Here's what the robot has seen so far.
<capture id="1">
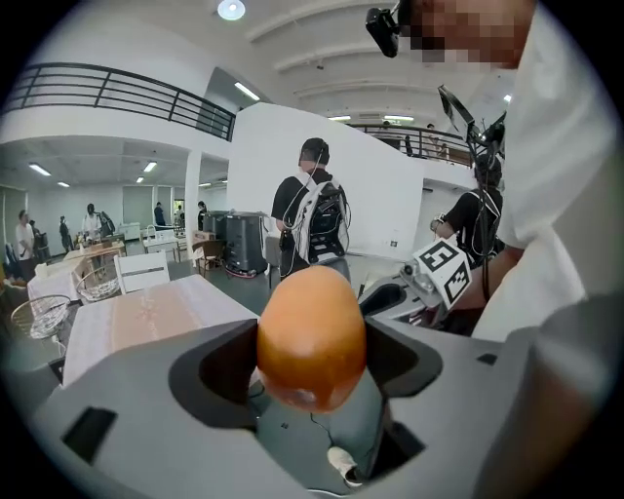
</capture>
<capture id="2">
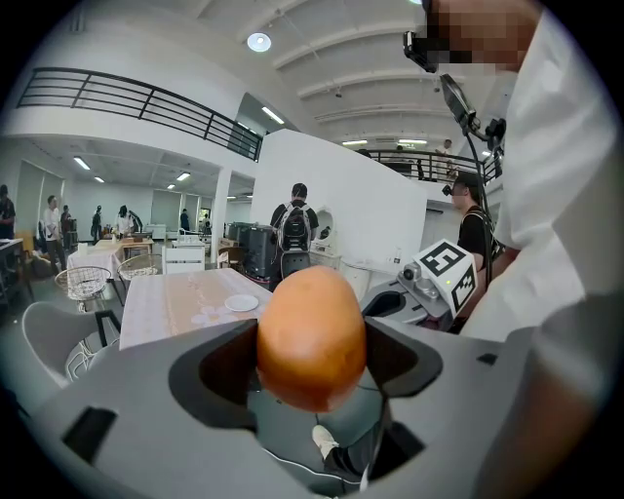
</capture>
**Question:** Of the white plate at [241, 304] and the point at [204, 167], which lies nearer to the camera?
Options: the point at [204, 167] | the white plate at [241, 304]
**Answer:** the white plate at [241, 304]

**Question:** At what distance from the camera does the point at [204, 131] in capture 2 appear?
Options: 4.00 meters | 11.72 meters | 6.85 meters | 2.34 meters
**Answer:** 2.34 meters

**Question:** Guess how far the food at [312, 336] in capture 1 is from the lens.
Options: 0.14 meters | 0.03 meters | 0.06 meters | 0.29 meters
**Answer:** 0.06 meters

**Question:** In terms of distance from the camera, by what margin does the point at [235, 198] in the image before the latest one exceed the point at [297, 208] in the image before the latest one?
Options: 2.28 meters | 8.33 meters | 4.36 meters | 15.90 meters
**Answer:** 2.28 meters

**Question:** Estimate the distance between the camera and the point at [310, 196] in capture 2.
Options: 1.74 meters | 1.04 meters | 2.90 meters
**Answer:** 2.90 meters

